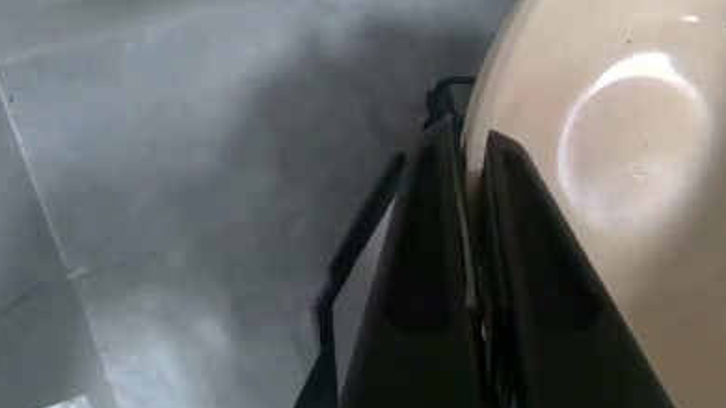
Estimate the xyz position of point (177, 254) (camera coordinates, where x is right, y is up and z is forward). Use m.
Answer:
(-0.201, -0.055, 0.699)

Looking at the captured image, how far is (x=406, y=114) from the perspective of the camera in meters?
0.711

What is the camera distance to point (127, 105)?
0.665 metres

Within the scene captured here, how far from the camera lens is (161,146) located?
2.222 feet

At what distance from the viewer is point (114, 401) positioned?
725 mm

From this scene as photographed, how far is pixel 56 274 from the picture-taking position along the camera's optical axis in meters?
0.681

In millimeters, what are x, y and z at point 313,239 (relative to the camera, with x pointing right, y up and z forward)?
(-54, -41, 720)

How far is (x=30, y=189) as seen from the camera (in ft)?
2.192

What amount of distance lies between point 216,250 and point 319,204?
0.408 ft

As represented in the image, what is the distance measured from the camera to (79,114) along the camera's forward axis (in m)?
0.660

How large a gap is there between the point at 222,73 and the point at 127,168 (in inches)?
5.62

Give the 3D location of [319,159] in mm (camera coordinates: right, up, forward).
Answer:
(-47, 51, 706)

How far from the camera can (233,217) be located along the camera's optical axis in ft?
2.298

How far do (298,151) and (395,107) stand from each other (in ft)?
0.403

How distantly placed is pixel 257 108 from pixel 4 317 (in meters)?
0.308

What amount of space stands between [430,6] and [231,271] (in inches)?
14.91

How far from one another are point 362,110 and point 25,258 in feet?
1.223

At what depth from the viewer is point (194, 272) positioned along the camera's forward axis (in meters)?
0.705
